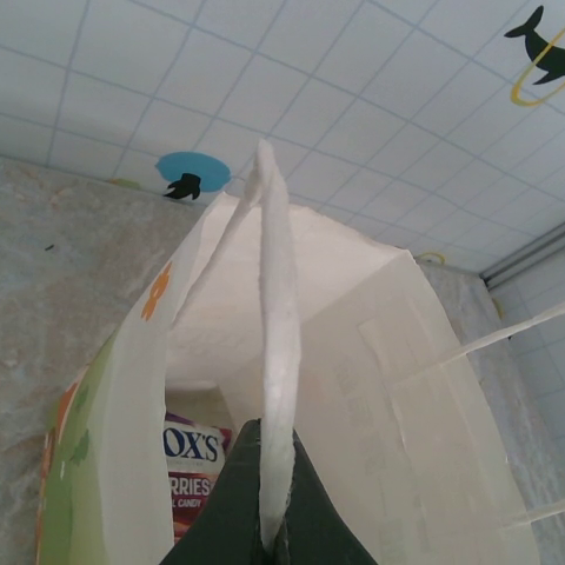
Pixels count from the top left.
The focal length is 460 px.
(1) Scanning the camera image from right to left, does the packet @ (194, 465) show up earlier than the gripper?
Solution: no
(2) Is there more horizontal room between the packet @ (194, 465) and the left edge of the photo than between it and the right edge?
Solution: no
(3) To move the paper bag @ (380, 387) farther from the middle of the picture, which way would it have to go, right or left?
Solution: right
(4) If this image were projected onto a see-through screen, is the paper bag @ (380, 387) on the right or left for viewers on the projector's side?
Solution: right
